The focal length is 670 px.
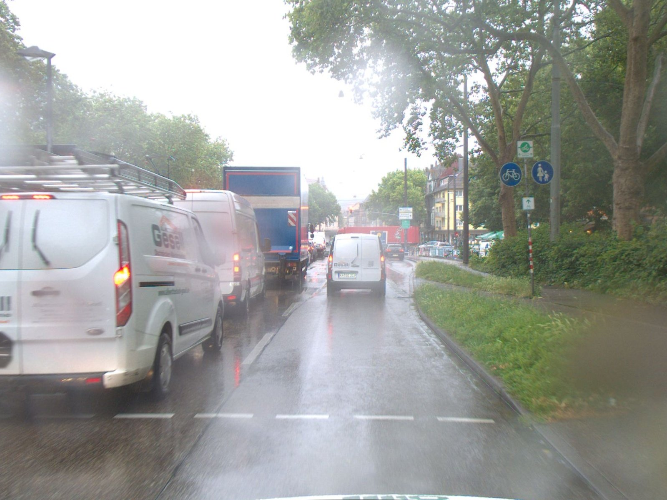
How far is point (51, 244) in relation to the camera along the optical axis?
5.82 meters

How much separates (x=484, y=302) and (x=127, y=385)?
24.9ft

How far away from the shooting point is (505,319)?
975 centimetres

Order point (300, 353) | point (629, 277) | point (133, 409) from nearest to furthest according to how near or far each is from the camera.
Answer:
point (133, 409), point (629, 277), point (300, 353)

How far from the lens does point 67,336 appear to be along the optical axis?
228 inches

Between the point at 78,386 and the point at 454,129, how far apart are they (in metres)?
36.5

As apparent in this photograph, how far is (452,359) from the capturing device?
905 cm

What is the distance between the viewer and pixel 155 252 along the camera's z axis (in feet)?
21.5

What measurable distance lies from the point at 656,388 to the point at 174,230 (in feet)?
16.7

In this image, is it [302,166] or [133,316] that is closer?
[133,316]

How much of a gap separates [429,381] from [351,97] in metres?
15.6

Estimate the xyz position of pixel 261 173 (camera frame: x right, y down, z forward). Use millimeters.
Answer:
(-2369, -2405, 22266)

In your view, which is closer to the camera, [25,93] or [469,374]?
[469,374]

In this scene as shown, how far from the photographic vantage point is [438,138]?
3839 centimetres

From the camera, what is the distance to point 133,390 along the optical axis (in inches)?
249

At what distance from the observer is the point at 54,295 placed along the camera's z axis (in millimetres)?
5791

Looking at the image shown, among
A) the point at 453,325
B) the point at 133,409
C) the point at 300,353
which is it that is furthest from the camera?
the point at 300,353

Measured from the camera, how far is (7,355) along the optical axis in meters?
5.78

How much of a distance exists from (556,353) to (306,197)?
16116mm

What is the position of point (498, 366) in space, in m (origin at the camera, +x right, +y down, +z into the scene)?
(1.89, 1.28, 7.66)

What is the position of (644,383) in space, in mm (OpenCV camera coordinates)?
(2879, 1179, 6133)

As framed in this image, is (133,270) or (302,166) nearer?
(133,270)

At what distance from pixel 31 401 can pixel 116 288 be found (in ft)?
3.72
